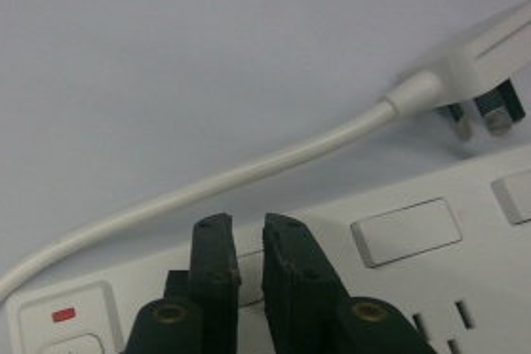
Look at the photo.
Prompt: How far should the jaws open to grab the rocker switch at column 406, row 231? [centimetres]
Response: 1.3 centimetres

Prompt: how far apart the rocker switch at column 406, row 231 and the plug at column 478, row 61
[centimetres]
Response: 5.5 centimetres

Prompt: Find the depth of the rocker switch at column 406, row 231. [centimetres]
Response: 12.0 centimetres

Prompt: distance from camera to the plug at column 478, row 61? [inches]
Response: 4.8 inches

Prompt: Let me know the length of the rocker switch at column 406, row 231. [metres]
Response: 0.029 metres

